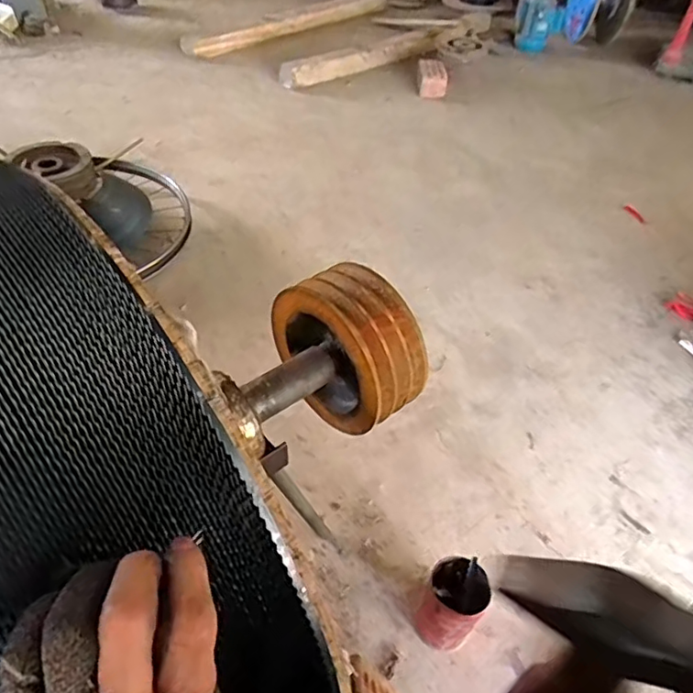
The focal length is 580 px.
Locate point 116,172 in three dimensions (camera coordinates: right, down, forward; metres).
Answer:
(-0.634, -0.480, 1.591)

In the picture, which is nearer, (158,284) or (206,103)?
(158,284)

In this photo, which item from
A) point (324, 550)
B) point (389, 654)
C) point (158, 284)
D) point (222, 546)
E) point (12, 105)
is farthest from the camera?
point (12, 105)

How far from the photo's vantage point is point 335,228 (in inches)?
63.93

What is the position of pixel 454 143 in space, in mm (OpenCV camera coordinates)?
(377, -711, 2016)

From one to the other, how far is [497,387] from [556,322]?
28.5 centimetres

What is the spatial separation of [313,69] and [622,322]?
157.8 centimetres

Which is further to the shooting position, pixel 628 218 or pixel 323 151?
pixel 323 151

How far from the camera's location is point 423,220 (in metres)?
1.702

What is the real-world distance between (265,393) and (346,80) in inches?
80.58

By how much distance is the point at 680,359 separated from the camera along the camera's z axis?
132.5 cm

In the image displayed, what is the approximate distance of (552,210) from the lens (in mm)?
1823

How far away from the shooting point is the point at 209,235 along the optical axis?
1536mm

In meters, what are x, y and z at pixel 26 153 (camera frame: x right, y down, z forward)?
(-0.719, -0.433, 1.292)

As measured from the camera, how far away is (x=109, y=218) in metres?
1.378

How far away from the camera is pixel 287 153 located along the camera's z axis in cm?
194.6

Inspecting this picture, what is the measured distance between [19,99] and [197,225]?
0.954 metres

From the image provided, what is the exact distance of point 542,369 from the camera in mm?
1297

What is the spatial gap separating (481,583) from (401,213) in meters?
1.182

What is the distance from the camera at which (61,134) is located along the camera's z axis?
184.7 centimetres

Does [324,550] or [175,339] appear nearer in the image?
[175,339]

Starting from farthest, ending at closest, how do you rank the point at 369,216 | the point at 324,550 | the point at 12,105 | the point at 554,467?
the point at 12,105
the point at 369,216
the point at 554,467
the point at 324,550

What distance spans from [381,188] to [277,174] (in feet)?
1.090
